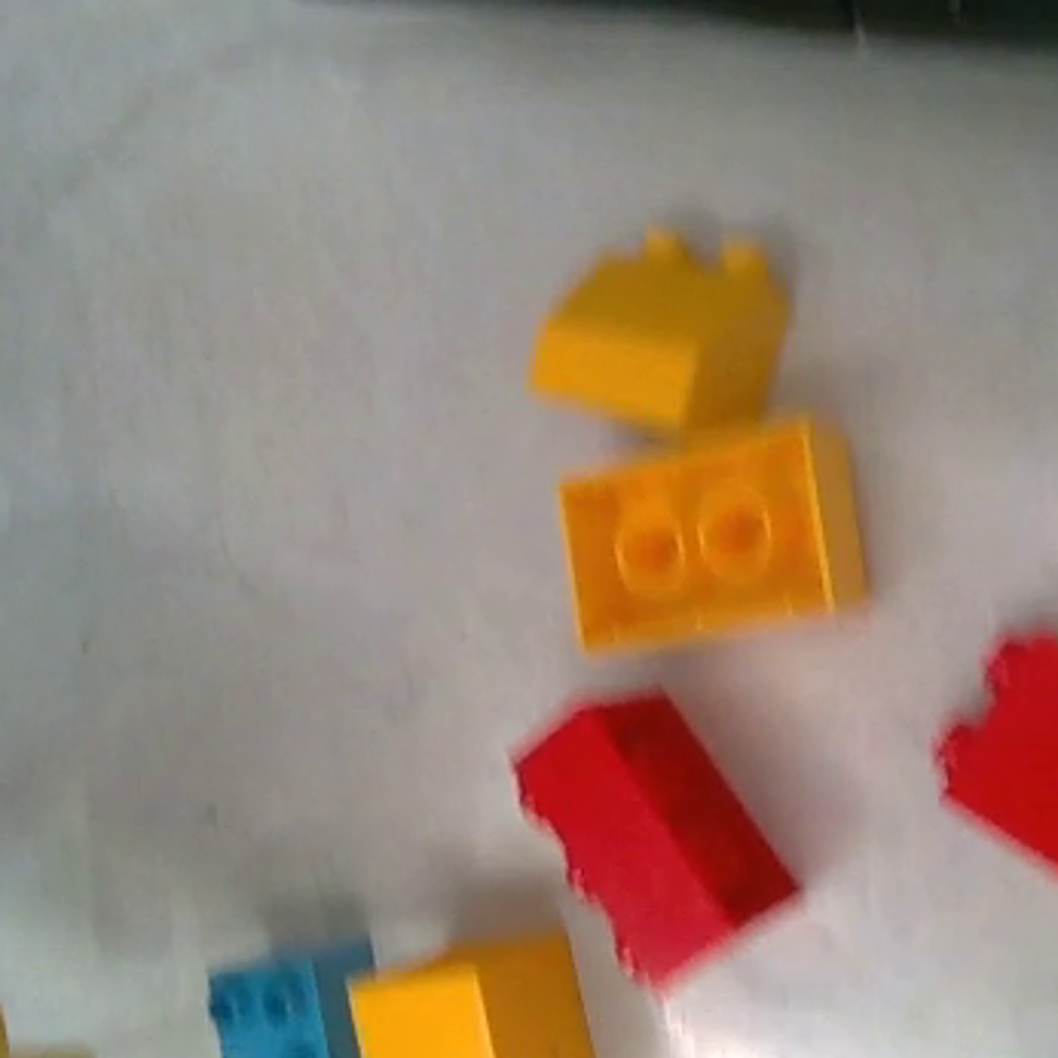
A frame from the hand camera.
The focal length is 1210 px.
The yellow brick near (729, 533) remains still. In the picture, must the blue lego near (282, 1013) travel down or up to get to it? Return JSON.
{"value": "up"}
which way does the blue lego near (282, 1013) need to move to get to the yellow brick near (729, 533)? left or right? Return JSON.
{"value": "right"}
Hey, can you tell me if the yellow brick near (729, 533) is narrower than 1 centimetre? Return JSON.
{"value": false}
